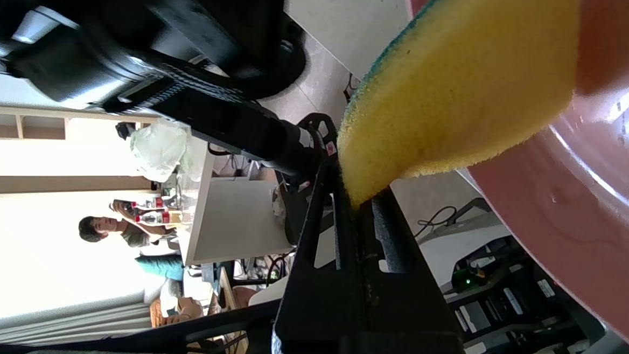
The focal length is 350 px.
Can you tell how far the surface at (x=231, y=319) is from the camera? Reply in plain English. Seen from the camera, the surface at (x=231, y=319) lies at a depth of 11.4 in.
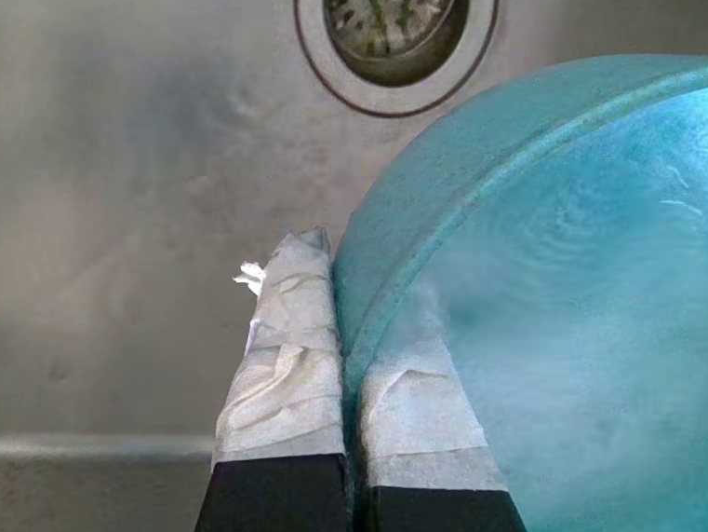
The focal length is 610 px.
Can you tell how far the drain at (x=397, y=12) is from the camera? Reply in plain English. Seen from the camera, the drain at (x=397, y=12) lies at a depth of 13.0 in.
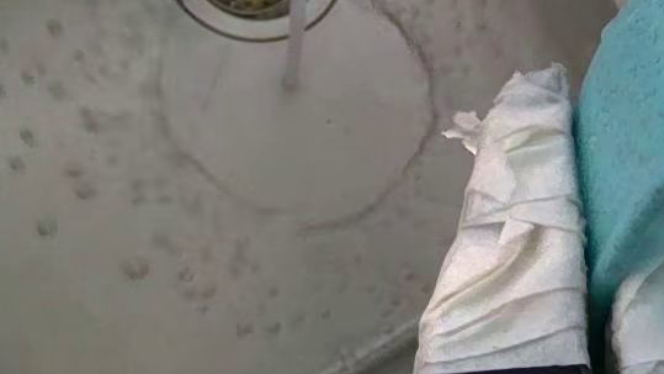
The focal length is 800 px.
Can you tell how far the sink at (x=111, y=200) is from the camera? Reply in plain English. Seen from the camera, the sink at (x=111, y=200) lies at a depth of 19.7 in.
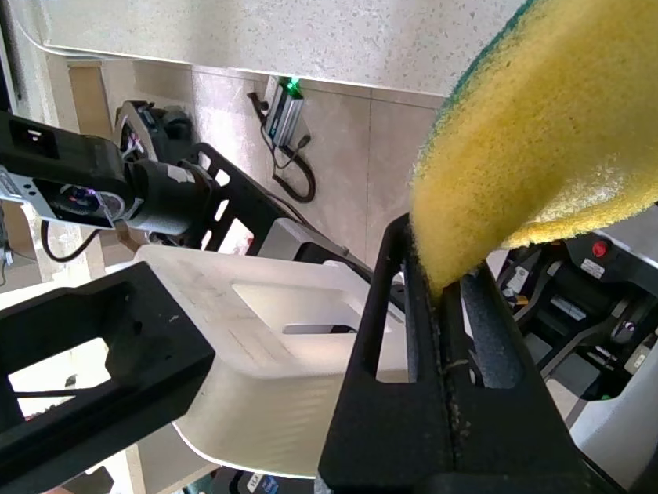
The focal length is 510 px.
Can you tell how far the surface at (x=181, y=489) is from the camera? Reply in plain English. Seen from the camera, the surface at (x=181, y=489) lies at a depth of 71.3 in.
